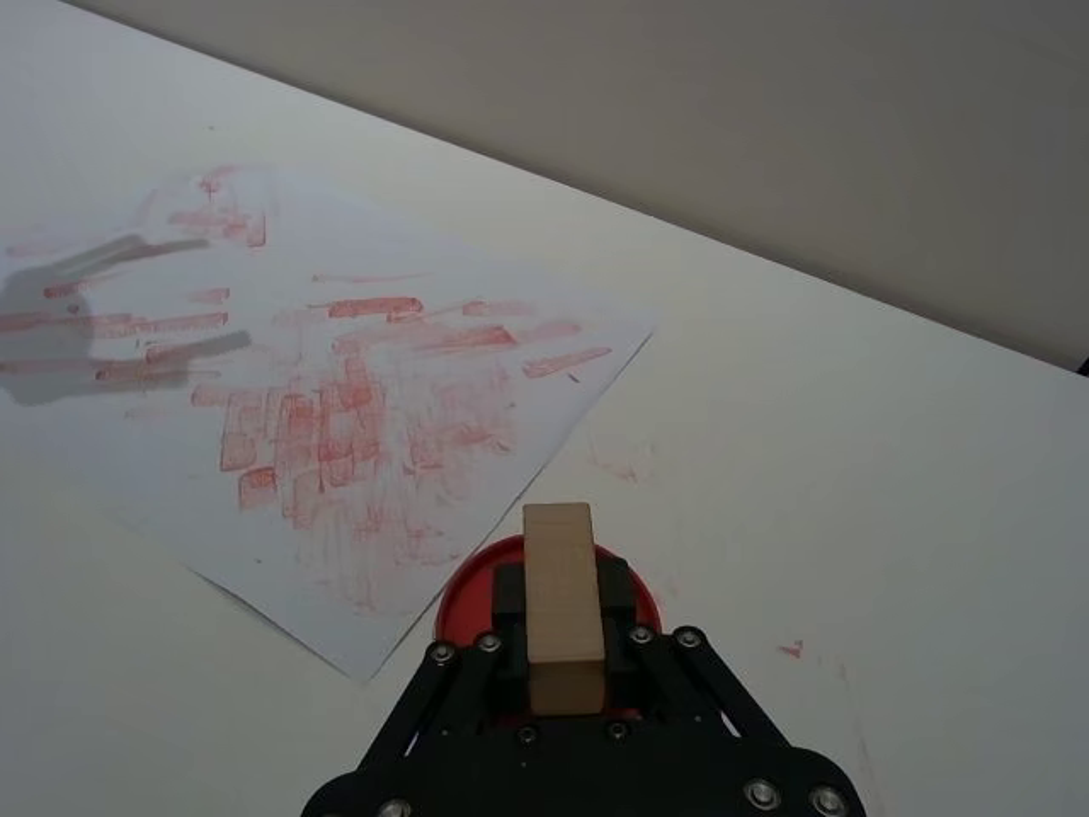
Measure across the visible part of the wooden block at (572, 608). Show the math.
Physical size ≈ 1.6 cm
Endpoints: (526, 610), (599, 607)
Size in pixels = √((599 − 526)² + (610 − 607)²) = 73 px
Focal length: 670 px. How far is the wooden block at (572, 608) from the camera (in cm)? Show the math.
Distance = focal length × physical size ÷ size in pixels = 670 × 1.6 ÷ 73 = 14.7 cm
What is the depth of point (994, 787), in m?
0.185
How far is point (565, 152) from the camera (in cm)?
41.2
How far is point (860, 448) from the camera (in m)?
0.274
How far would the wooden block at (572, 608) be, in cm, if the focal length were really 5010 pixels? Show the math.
Distance = focal length × physical size ÷ size in pixels = 5010 × 1.6 ÷ 73 = 109.8 cm
